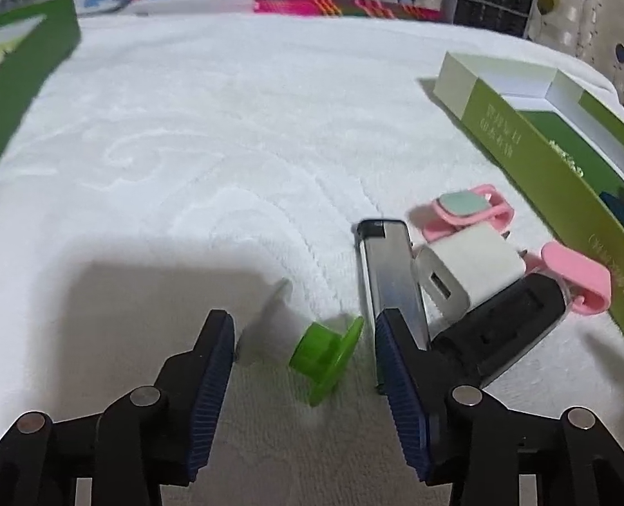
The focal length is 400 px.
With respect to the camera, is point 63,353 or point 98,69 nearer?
point 63,353

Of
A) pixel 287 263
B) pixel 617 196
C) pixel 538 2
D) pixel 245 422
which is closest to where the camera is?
pixel 245 422

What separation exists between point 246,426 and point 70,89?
246mm

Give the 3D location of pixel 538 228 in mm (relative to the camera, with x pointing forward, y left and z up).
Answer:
(196, -127, 11)

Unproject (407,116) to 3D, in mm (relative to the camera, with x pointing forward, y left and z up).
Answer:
(250, -65, 91)

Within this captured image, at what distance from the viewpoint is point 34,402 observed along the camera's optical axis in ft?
0.35

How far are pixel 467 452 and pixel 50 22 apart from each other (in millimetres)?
344

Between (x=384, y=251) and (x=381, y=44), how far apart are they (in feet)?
0.80

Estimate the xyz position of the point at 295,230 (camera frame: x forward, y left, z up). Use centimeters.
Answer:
(17.4, 0.7, 1.0)

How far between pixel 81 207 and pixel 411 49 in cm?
30.4

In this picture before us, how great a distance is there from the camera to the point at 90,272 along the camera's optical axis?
0.14m

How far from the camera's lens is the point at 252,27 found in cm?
31.4

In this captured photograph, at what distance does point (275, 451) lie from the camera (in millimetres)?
115

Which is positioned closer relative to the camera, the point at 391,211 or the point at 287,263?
the point at 287,263

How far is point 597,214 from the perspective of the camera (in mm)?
161

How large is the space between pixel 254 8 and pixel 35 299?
412 millimetres

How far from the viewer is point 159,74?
0.804 ft

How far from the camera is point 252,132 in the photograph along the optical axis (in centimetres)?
21.4

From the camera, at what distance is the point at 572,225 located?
0.584ft

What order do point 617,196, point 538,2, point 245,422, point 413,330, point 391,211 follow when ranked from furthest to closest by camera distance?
point 538,2 → point 617,196 → point 391,211 → point 413,330 → point 245,422

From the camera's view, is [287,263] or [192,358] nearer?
[192,358]

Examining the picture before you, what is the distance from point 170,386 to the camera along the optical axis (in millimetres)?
82

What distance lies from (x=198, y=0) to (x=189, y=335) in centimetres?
38.4
